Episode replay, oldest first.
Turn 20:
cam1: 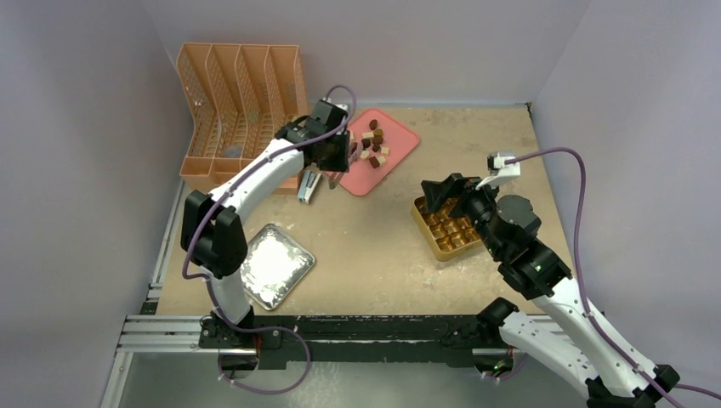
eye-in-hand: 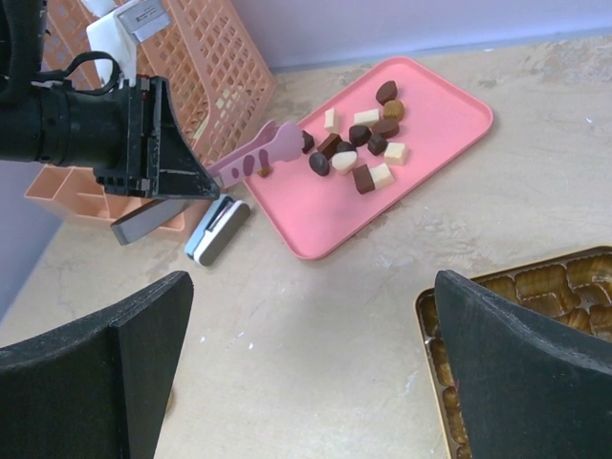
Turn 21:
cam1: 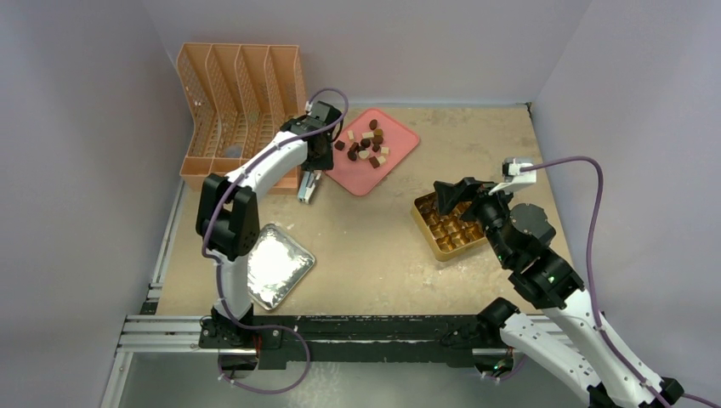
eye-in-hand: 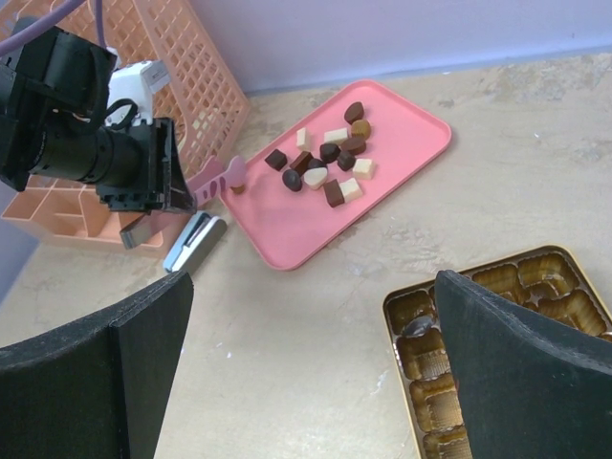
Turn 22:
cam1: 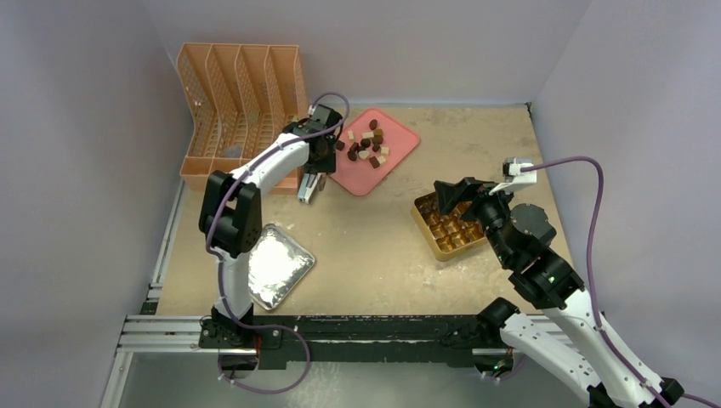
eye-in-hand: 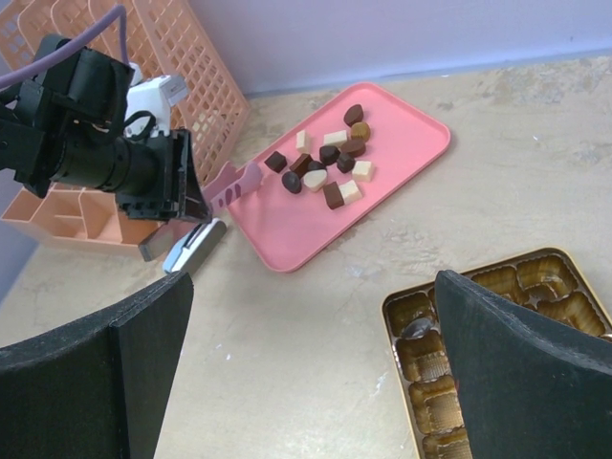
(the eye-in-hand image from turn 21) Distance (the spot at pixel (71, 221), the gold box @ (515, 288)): 67 cm
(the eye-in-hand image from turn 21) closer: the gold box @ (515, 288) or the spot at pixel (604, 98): The gold box @ (515, 288)
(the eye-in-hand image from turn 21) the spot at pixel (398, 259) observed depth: 49 cm
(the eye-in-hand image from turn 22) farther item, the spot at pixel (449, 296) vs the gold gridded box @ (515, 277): The gold gridded box @ (515, 277)
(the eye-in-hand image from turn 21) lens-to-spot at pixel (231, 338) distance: 51 cm
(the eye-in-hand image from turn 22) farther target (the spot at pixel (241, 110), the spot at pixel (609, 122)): The spot at pixel (241, 110)
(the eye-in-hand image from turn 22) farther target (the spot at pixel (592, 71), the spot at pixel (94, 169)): The spot at pixel (592, 71)
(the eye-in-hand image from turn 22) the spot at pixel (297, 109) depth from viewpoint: 71 cm
